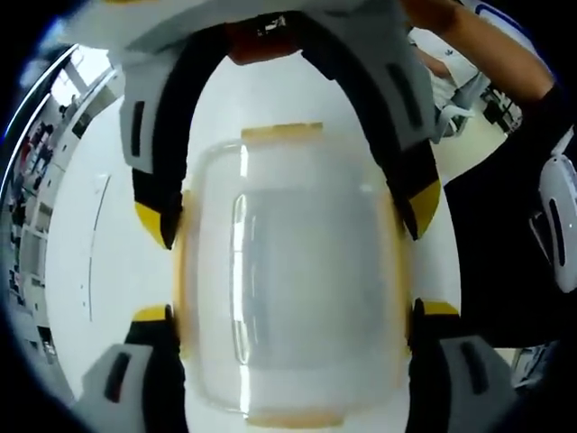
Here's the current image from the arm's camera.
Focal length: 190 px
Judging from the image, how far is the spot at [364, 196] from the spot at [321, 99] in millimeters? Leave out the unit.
168
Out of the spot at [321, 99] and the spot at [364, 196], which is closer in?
spot at [364, 196]
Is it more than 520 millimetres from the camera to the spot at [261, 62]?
no
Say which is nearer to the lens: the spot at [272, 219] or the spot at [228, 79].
spot at [272, 219]
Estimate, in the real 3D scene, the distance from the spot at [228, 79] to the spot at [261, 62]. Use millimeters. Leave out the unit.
89
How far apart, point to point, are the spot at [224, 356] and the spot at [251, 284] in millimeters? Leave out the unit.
85
